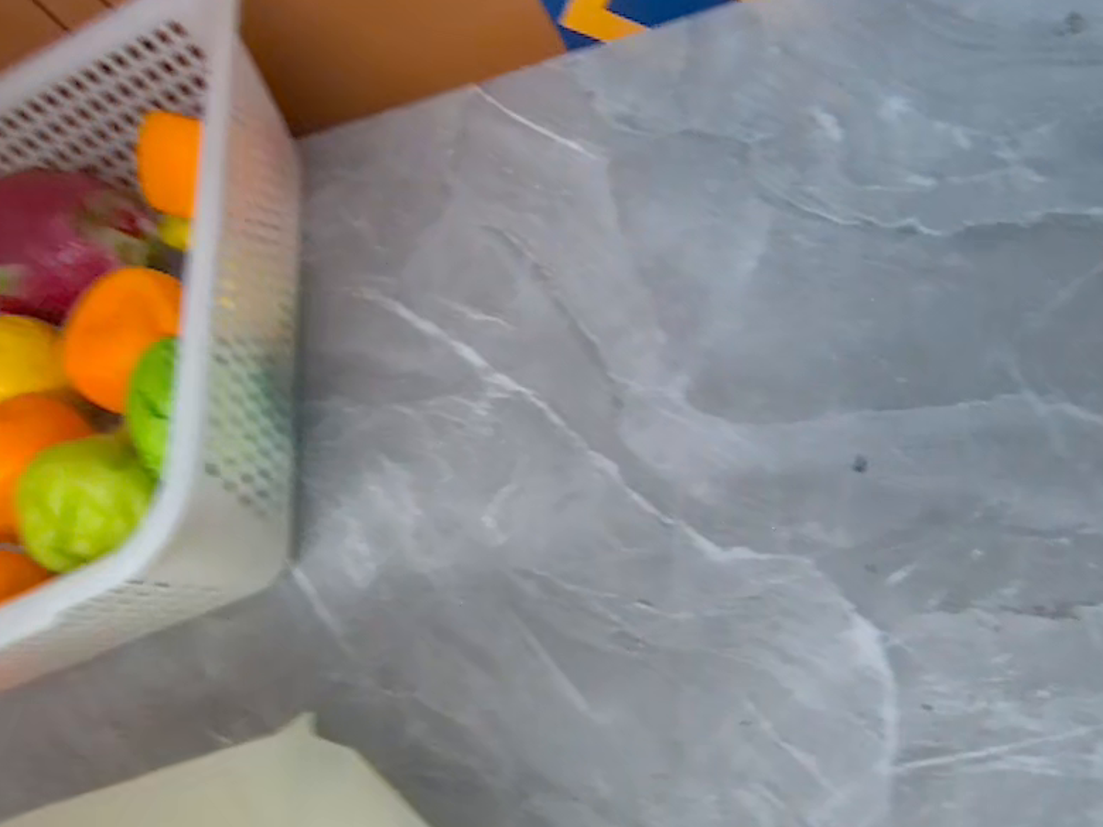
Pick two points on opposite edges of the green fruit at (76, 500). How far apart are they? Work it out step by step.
Real span ≈ 6.3 cm
Opposite edges: (20, 538), (138, 459)
Span in the image = √((138 − 20)² + (538 − 459)²) = 142 px
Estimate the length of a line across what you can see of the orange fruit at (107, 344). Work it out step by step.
Real span ≈ 7.1 cm
Opposite edges: (76, 389), (159, 272)
Span in the image = √((159 − 76)² + (389 − 272)²) = 143 px
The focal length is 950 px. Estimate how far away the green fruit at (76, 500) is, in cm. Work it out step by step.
Distance = focal length × real span / span in the image = 950 × 6.3 / 142 = 42.1 cm
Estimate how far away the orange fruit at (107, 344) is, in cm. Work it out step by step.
Distance = focal length × real span / span in the image = 950 × 7.1 / 143 = 47.2 cm
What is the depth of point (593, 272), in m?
0.474
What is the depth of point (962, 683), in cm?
33.0
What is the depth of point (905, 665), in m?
0.339
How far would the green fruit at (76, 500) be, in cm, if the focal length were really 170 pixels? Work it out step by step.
Distance = focal length × real span / span in the image = 170 × 6.3 / 142 = 7.5 cm
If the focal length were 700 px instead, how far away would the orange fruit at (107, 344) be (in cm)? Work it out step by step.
Distance = focal length × real span / span in the image = 700 × 7.1 / 143 = 34.8 cm
